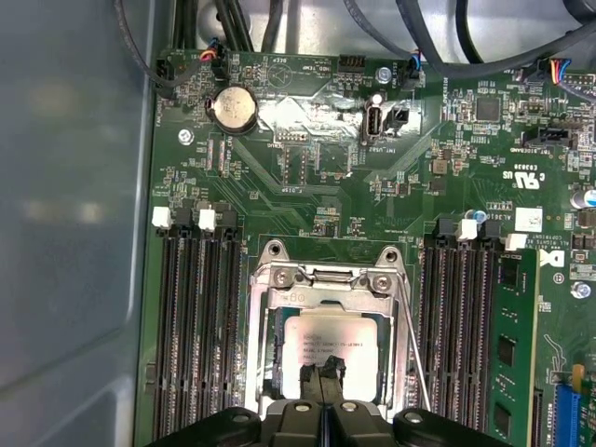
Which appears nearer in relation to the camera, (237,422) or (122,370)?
(237,422)

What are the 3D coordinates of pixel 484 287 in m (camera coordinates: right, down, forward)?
(0.089, 0.028, 0.174)

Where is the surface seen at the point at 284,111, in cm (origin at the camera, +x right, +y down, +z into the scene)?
(-0.6, -5.8, 18.2)

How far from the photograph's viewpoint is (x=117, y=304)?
162 millimetres

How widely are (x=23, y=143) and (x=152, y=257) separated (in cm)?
8.5

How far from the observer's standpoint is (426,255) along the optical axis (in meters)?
0.18

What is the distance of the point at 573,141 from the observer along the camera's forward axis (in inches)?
7.01

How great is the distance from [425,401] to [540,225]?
0.10 metres

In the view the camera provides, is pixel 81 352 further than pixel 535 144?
No

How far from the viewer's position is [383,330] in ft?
0.57

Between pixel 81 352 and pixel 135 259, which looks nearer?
pixel 81 352

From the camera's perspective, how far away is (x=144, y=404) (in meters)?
0.18

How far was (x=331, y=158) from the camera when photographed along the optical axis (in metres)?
0.18

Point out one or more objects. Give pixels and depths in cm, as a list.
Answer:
- motherboard [307,168]: 18.1 cm
- cpu [331,344]: 17.0 cm
- thin retention lever [424,387]: 17.6 cm

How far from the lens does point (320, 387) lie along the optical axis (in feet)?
0.45

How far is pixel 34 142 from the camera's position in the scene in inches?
4.20

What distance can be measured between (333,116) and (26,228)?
135mm

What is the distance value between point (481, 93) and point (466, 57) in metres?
0.02
